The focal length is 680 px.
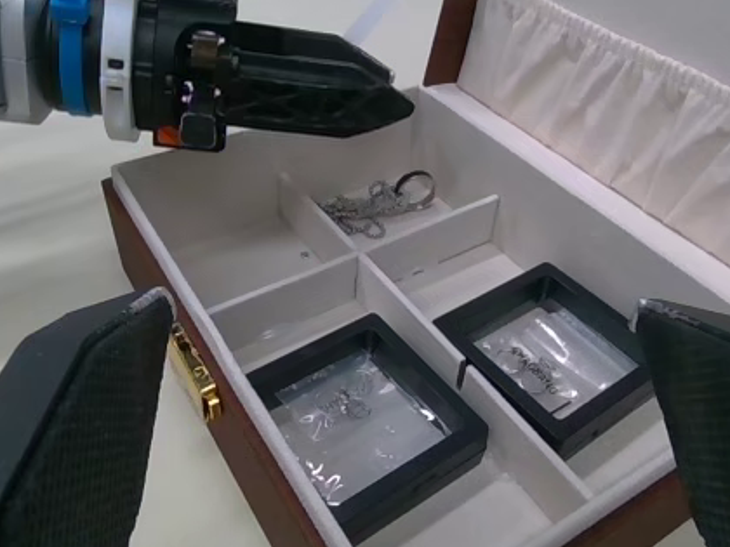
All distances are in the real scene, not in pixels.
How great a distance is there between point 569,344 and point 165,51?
19.3 centimetres

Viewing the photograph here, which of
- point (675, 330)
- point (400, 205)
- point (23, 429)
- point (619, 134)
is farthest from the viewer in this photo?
point (400, 205)

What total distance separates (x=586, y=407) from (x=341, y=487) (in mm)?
91

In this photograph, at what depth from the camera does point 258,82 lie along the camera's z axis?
259 millimetres

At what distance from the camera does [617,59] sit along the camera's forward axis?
0.276 m

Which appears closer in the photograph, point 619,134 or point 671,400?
point 671,400

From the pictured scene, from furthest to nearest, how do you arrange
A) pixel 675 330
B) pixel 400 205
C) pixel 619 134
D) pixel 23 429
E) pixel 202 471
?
pixel 400 205 > pixel 619 134 > pixel 202 471 > pixel 675 330 > pixel 23 429

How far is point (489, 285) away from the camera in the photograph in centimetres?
30.9

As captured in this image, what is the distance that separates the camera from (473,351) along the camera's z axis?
259 mm

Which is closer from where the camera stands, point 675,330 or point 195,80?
point 675,330

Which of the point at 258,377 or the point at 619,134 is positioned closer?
the point at 258,377

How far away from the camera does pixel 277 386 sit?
252mm

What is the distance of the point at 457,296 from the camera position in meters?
0.306

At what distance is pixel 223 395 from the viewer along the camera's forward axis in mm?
211

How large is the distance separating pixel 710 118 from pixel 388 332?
0.475 feet

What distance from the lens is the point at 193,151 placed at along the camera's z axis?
0.961ft

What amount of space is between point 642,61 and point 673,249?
76 millimetres

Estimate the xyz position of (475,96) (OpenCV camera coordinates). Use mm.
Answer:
(57, -91, 348)

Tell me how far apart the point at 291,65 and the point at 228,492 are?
0.533ft

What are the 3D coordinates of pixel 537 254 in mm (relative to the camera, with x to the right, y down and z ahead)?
(77, -9, 303)

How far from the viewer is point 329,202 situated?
0.347m

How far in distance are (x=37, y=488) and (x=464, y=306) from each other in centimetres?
22.7

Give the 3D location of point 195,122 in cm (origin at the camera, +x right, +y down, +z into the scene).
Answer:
(-6.4, -5.7, 25.6)
